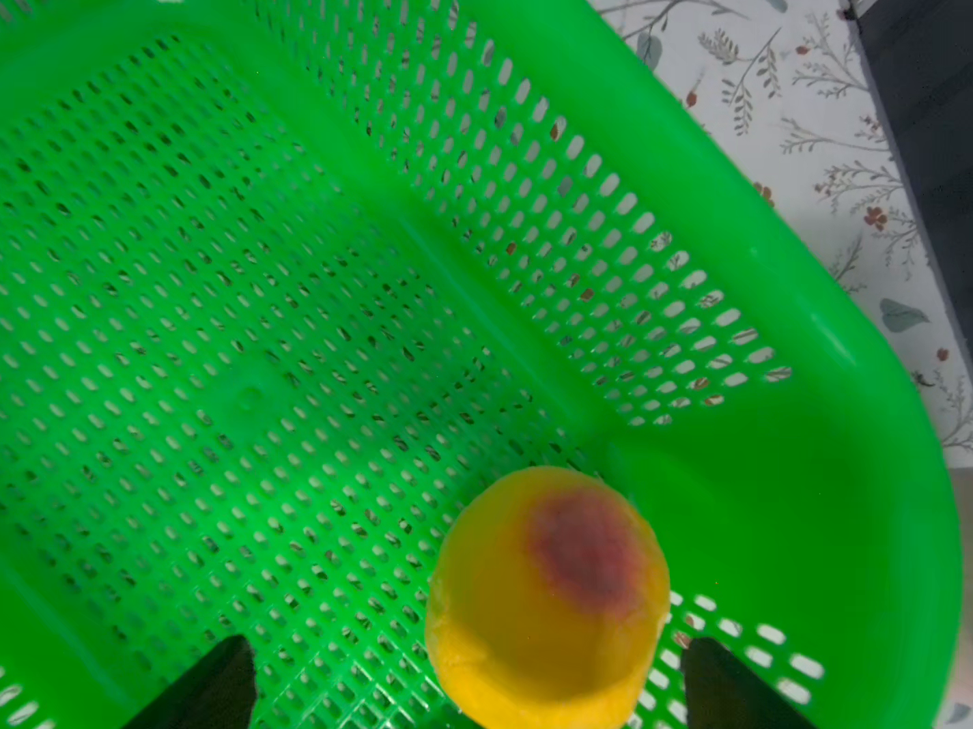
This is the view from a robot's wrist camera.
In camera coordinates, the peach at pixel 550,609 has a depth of 0.115 meters.
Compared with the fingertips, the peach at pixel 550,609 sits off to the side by 0.018 meters to the right.
